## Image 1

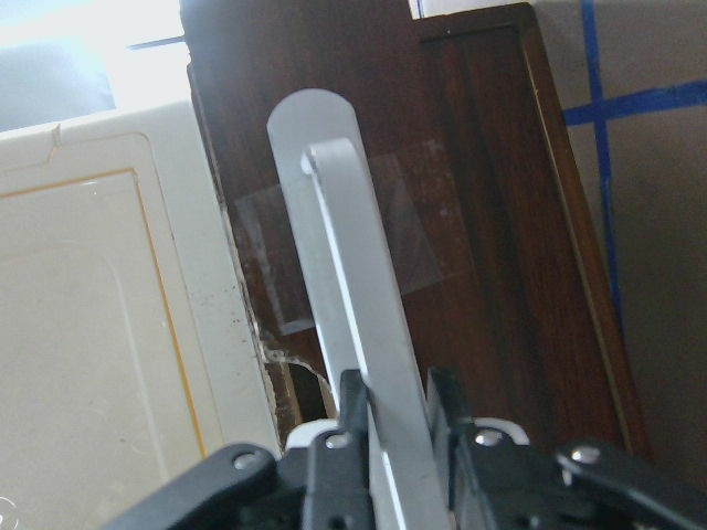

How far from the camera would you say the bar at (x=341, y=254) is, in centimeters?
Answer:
14.0 cm
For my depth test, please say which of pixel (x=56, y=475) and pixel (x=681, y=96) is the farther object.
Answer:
pixel (x=56, y=475)
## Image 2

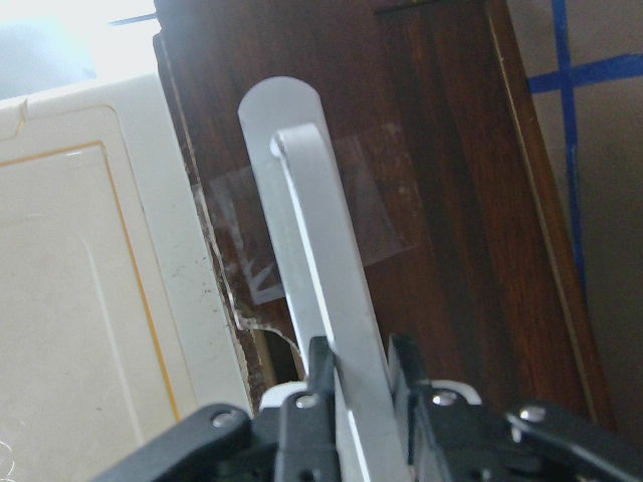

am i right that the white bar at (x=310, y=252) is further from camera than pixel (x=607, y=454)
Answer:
yes
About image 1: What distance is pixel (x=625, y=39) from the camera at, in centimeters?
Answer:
24.3 cm
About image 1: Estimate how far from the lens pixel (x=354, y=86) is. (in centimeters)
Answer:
17.8 cm
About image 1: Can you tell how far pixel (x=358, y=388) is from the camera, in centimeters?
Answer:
13.8 cm
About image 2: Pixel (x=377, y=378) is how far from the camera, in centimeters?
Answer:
13.9 cm
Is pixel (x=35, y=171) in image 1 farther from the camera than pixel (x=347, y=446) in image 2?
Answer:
yes
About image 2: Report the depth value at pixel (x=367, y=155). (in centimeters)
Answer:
17.4 cm
